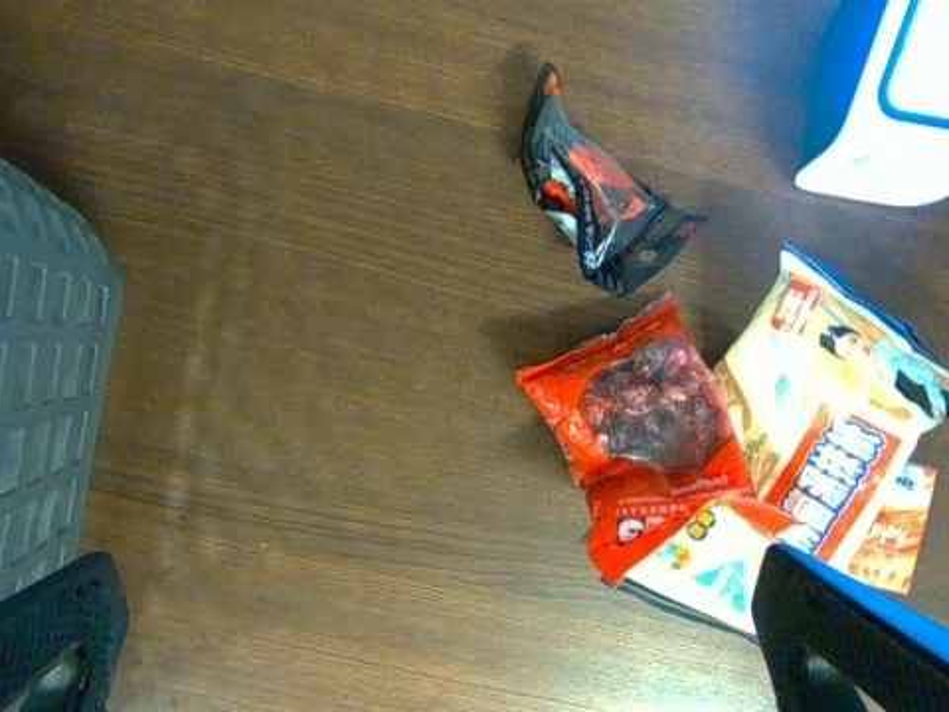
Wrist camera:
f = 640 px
Q: Relative to the gripper, how far over to the left or right is the red bag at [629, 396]?
A: 103 millimetres right
Q: Looking down the gripper's axis, how far ahead of the tips is the red bag?
A: about 239 millimetres
